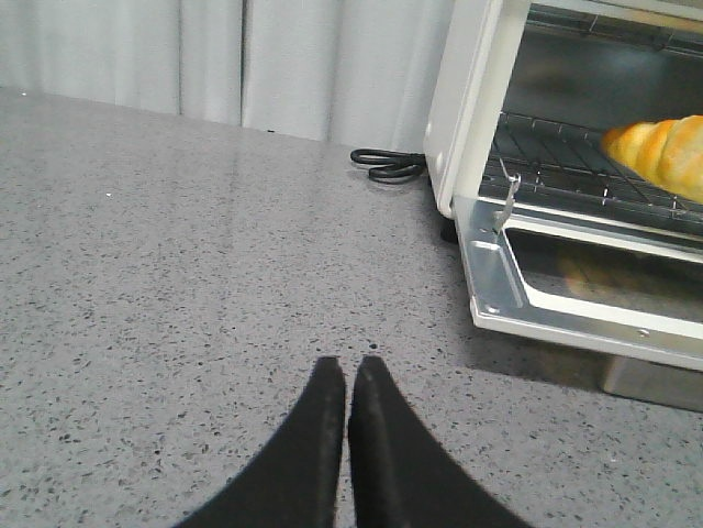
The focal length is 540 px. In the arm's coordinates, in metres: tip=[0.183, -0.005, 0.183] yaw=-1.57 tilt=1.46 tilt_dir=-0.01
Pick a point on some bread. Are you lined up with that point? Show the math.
Bread: at (662, 151)
Going straight down, the gripper lands: below the picture
Offset right in the picture ~ 0.212 m
Offset up in the picture ~ 0.265 m
Picture right, in the arm's axes = (cos(yaw), sin(yaw)) = (cos(-1.57), sin(-1.57)) = (0.001, -1.000)
Picture up, in the arm's axes = (-sin(yaw), cos(yaw)) = (1.000, 0.001)
Move = offset right * picture right + offset up * picture up = 0.212 * (0.001, -1.000) + 0.265 * (1.000, 0.001) = (0.265, -0.212) m
Goal = tip + move = (0.183, -0.005) + (0.265, -0.212) = (0.448, -0.217) m
Distance to move = sqrt(0.265**2 + (-0.212)**2) = 0.339 m
Lined up (within 0.02 m)? 0.339 >= 0.02, so no
